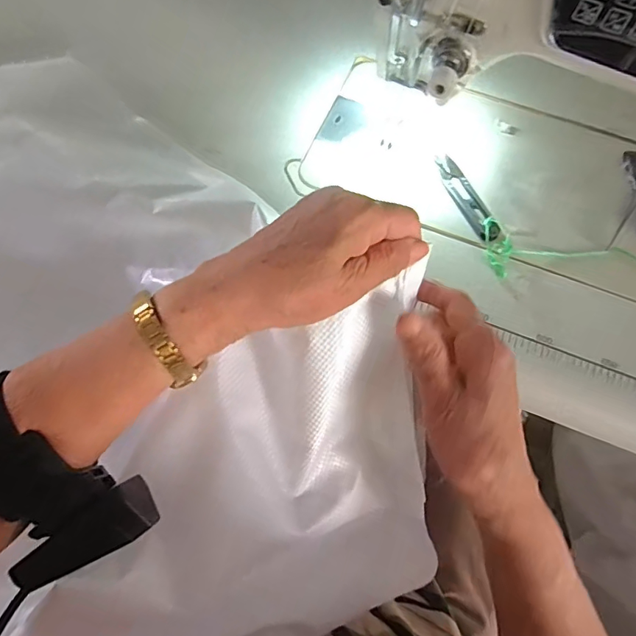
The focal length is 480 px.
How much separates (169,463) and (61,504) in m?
0.06

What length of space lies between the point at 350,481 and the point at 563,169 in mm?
329

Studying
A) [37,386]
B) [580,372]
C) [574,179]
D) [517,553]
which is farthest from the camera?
[574,179]

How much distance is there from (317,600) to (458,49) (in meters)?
0.37

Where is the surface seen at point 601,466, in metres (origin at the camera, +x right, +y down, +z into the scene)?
(0.448, 0.234, 0.752)

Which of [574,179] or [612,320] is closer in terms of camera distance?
[612,320]

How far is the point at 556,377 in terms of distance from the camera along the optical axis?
35.6cm

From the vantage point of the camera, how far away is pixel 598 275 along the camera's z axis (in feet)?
1.25

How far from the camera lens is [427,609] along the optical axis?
0.41 meters

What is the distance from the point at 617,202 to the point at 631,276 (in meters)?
0.07

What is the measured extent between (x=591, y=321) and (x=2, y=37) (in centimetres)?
76.6

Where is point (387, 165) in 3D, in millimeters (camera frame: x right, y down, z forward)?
(62, -136, 423)

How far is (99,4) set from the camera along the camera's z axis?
0.71 m

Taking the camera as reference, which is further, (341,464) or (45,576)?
(341,464)

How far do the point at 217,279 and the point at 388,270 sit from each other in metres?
0.09

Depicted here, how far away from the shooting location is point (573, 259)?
382mm

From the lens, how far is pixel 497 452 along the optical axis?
25.6cm

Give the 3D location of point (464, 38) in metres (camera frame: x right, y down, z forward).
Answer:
(0.093, -0.177, 0.299)

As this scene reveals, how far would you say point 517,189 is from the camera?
0.41 m

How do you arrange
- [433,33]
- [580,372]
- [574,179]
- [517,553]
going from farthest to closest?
[574,179]
[580,372]
[433,33]
[517,553]

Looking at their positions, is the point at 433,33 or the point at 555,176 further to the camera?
the point at 555,176

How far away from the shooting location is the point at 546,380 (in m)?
0.35

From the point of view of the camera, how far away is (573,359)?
0.35m
